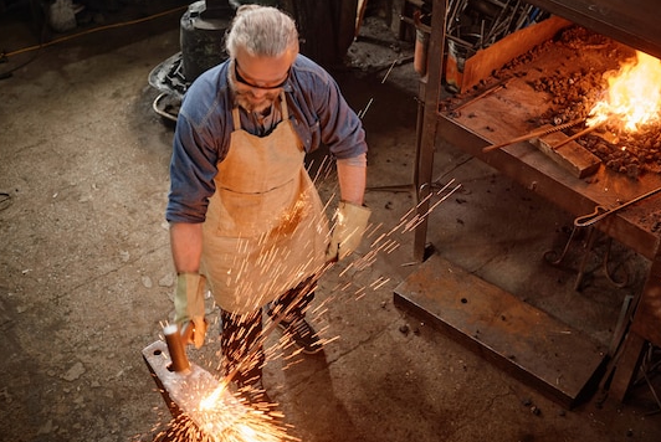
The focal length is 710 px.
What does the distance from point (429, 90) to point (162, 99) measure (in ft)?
9.35

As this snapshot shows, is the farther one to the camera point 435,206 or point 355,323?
point 435,206

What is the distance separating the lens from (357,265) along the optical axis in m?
4.51

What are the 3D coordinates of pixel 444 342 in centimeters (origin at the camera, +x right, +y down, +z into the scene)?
(64, 69, 405)

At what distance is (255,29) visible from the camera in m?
2.48

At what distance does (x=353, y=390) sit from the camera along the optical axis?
3.80 m

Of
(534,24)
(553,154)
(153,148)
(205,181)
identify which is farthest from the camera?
(153,148)

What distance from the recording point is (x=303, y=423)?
3.66 meters

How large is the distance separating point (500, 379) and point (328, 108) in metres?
1.82

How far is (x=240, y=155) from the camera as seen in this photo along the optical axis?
2900 millimetres

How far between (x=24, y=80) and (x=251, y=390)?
4.03 metres

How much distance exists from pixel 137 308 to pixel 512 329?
2173 mm

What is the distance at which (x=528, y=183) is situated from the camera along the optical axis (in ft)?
11.9

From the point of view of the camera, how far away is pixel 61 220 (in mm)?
4867

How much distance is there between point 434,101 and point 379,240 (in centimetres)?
116

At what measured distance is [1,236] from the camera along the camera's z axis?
4735 mm

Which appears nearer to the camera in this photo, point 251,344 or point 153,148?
point 251,344

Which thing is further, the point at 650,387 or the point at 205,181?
the point at 650,387

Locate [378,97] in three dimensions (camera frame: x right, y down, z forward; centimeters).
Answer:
(40, -104, 598)

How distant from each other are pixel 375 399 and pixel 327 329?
0.53m

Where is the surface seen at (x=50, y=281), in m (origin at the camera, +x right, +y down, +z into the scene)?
(-1.73, 0.37, 4.42)

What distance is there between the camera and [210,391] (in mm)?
2707

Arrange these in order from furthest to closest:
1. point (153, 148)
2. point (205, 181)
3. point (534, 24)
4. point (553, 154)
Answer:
point (153, 148)
point (534, 24)
point (553, 154)
point (205, 181)
